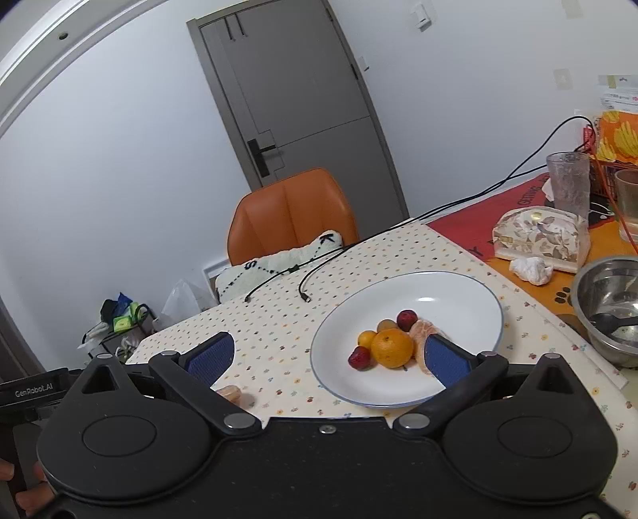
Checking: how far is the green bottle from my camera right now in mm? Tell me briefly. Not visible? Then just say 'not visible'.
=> not visible
Would the spot at column 87, row 136 be farther from the viewpoint than the white plate? Not visible? Then just say 'not visible'.
=> yes
